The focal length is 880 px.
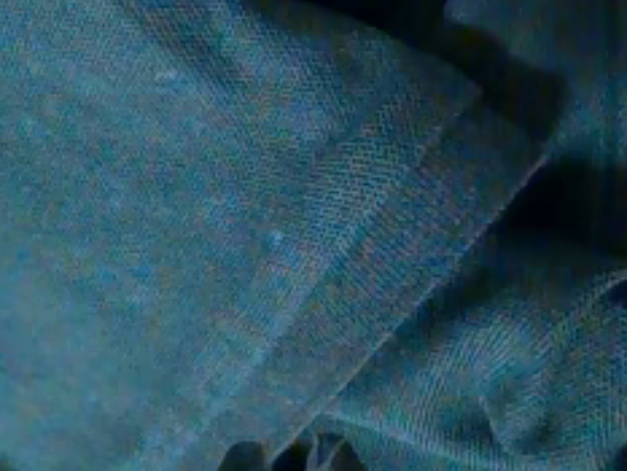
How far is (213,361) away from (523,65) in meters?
0.07

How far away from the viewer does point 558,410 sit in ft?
0.45

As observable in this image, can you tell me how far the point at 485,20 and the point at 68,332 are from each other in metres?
0.09

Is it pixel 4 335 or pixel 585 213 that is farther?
pixel 4 335

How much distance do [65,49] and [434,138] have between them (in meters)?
0.06

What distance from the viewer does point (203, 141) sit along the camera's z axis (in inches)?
5.48

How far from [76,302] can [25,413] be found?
0.03 meters

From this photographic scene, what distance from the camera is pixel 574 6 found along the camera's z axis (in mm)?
138

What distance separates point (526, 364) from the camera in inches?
5.30

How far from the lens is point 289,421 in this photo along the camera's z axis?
148mm

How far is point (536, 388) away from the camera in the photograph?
0.445ft

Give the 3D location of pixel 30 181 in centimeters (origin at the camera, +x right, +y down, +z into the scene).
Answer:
(-5.1, -1.0, 15.5)

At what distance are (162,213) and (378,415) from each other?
0.05 m

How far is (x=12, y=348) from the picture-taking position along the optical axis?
0.559 ft

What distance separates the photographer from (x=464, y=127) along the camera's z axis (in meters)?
0.13

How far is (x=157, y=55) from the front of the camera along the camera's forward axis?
0.439ft

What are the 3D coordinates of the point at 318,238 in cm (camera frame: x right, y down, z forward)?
(0.1, 0.0, 13.6)

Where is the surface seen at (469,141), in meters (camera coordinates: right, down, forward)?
(0.023, -0.014, 0.129)

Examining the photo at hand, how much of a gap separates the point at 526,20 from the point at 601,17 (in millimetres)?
12
